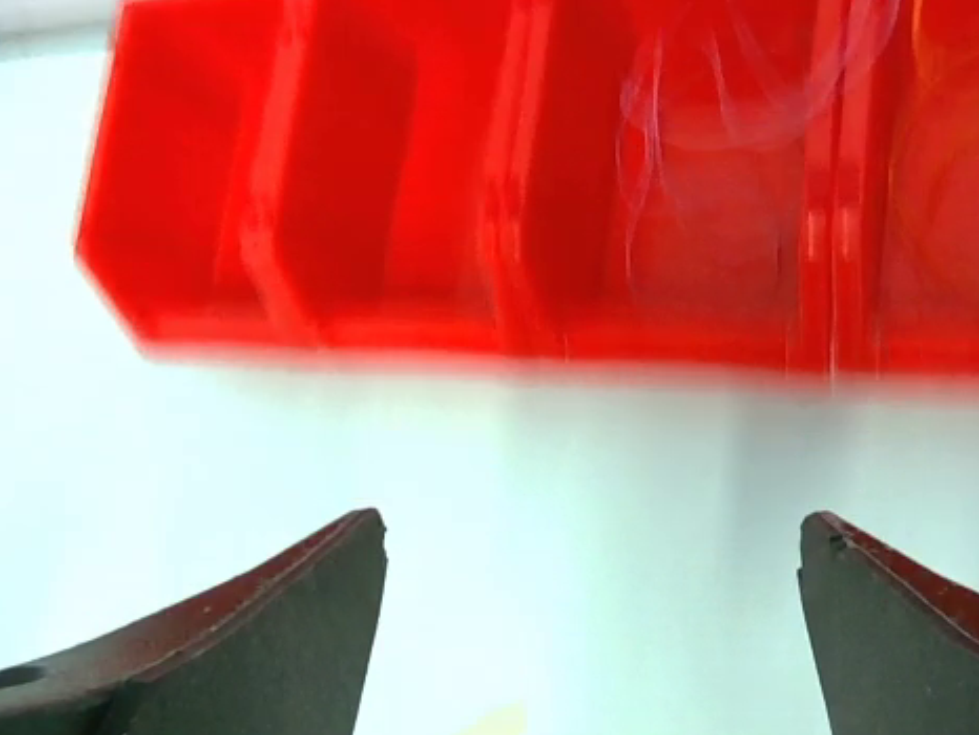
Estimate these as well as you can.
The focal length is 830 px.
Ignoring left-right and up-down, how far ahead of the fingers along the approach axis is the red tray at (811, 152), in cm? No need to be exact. Approx. 16 cm
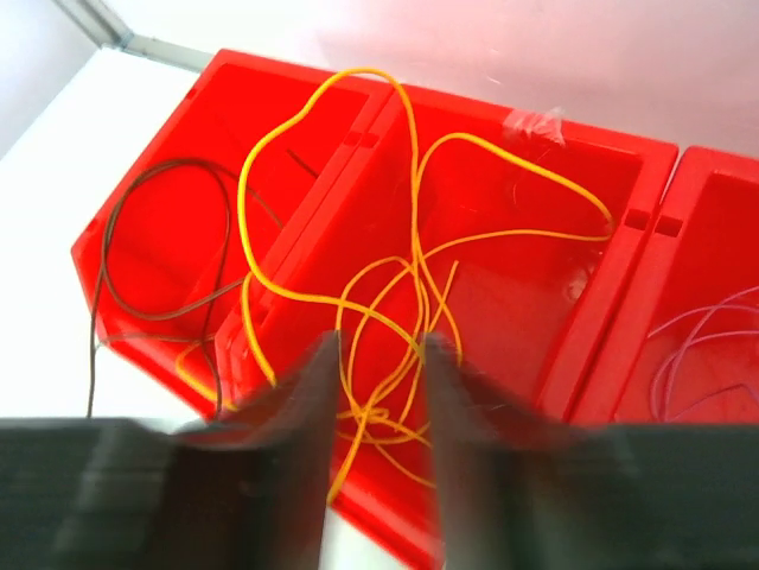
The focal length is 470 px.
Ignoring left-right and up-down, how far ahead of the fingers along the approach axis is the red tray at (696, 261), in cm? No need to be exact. Approx. 4 cm
